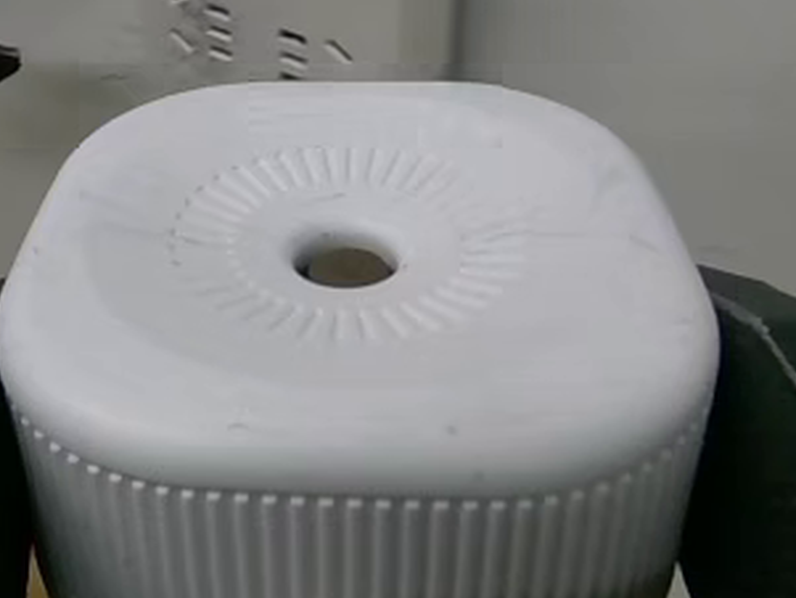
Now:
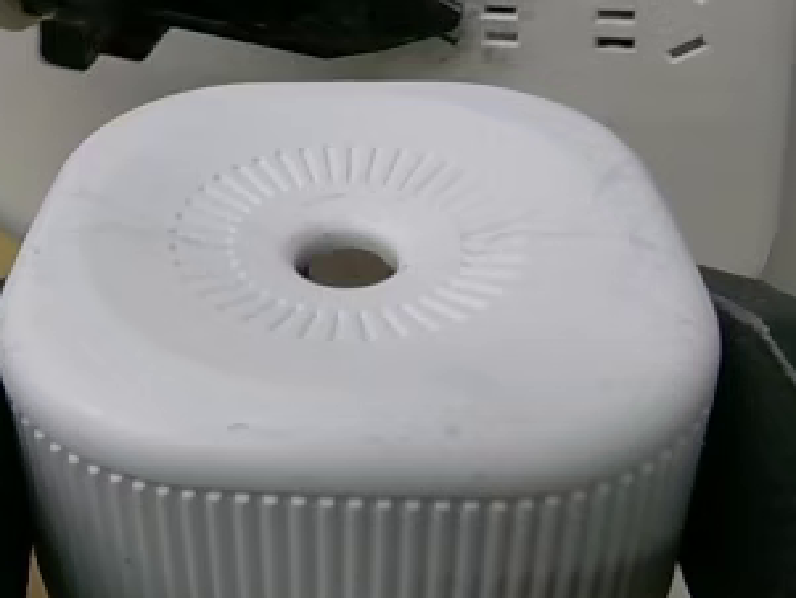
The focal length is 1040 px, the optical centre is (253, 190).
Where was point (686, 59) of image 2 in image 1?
hidden
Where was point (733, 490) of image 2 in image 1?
on the gripper
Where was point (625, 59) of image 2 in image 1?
hidden
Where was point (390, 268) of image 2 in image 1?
moved
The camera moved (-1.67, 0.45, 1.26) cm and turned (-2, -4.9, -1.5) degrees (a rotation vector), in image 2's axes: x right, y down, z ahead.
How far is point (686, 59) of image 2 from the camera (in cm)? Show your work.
In image 1: hidden, so can't triangulate
Depth: about 21.6 cm
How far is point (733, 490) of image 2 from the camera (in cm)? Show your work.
In image 1: it moves with the camera, so can't triangulate
Depth: about 7.8 cm
